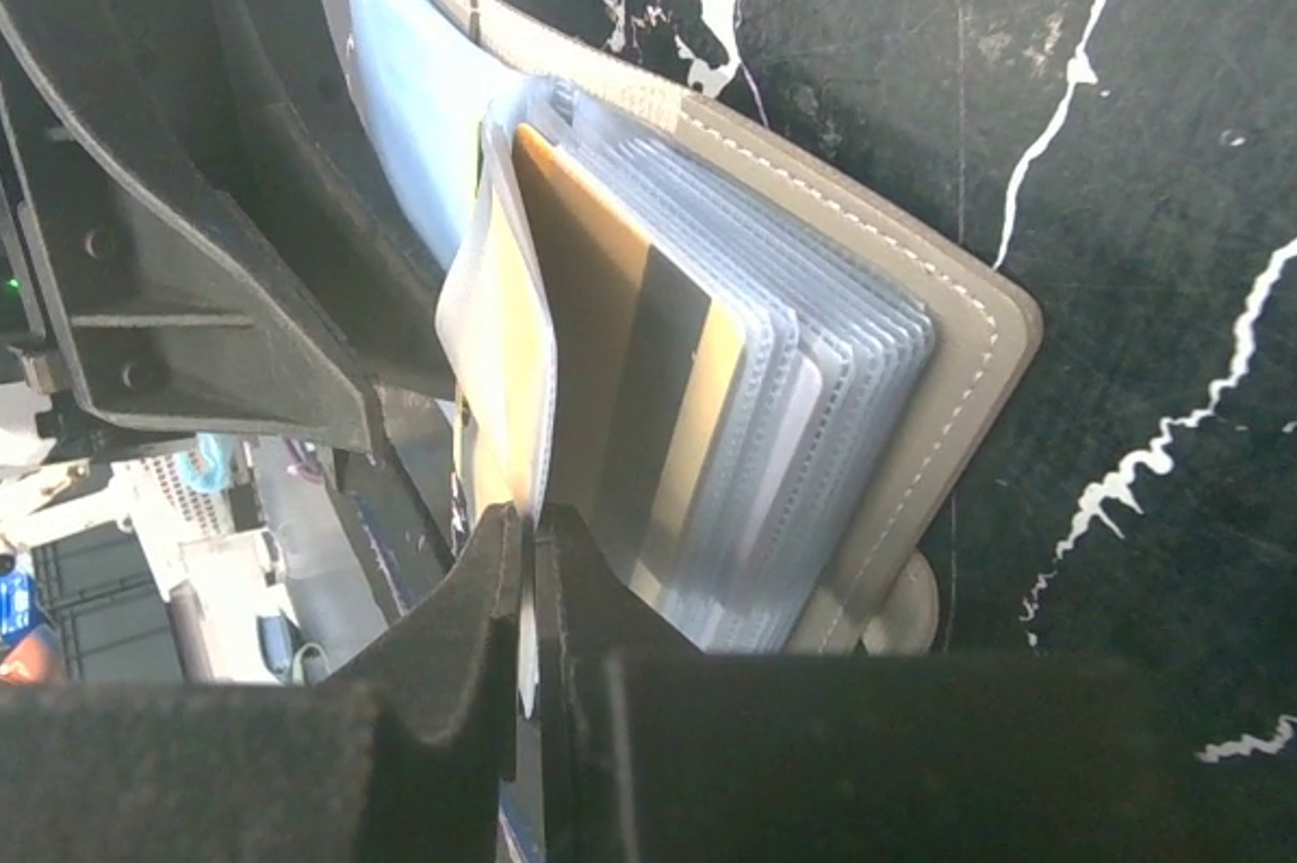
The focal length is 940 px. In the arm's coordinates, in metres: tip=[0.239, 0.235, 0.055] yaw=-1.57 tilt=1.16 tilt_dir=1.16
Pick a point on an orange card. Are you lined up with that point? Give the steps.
Orange card: pixel (591, 285)
Where the gripper would land if it went straight down: (729, 448)
Error right in the image ≈ 0.002 m
Error up in the image ≈ 0.037 m
Image right, in the arm's axes = (cos(yaw), sin(yaw)) = (cos(-1.57), sin(-1.57)) = (0.001, -1.000)
Image up, in the arm's axes = (-sin(yaw), cos(yaw)) = (1.000, 0.001)
Move = error right · image right + error up · image up = 0.002 · (0.001, -1.000) + 0.037 · (1.000, 0.001) = (0.037, -0.002) m
New position = tip + move = (0.239, 0.235) + (0.037, -0.002) = (0.276, 0.233) m
Length of the move = √(0.037² + (-0.002)²) = 0.037 m
Lined up (within 0.02 m)? 0.037 ≥ 0.02, so no
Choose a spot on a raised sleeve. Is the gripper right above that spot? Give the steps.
Raised sleeve: pixel (499, 339)
Where the gripper would land if it went straight down: (729, 448)
Error right in the image ≈ -0.005 m
Error up in the image ≈ 0.028 m
Image right, in the arm's axes = (cos(yaw), sin(yaw)) = (cos(-1.57), sin(-1.57)) = (0.001, -1.000)
Image up, in the arm's axes = (-sin(yaw), cos(yaw)) = (1.000, 0.001)
Move = error right · image right + error up · image up = -0.005 · (0.001, -1.000) + 0.028 · (1.000, 0.001) = (0.028, 0.005) m
New position = tip + move = (0.239, 0.235) + (0.028, 0.005) = (0.267, 0.240) m
Length of the move = √(0.028² + 0.005²) = 0.028 m
Lined up (within 0.02 m)? 0.028 ≥ 0.02, so no
